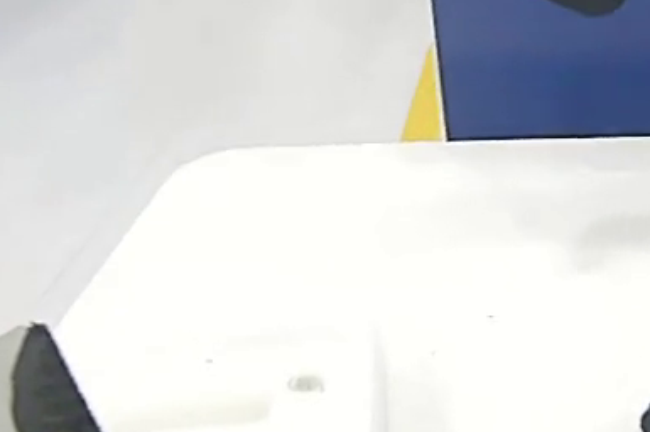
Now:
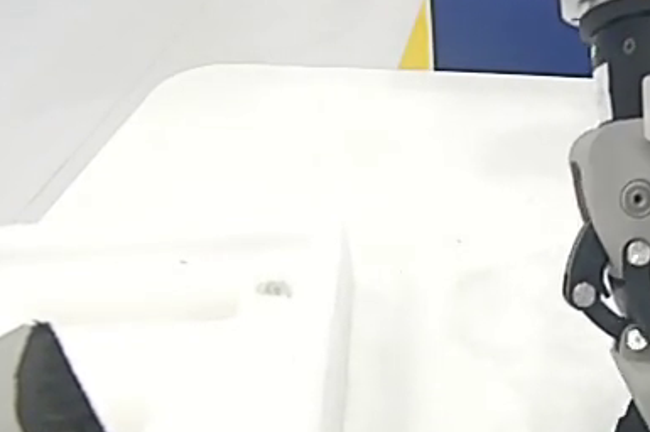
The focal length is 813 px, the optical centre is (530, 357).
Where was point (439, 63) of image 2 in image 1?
[451, 133]
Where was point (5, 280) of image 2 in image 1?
hidden
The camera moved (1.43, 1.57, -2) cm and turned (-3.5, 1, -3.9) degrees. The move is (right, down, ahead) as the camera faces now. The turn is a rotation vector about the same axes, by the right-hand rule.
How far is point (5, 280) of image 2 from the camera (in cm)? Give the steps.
In image 1: hidden, so can't triangulate
Depth by eye ≈ 39.1 cm
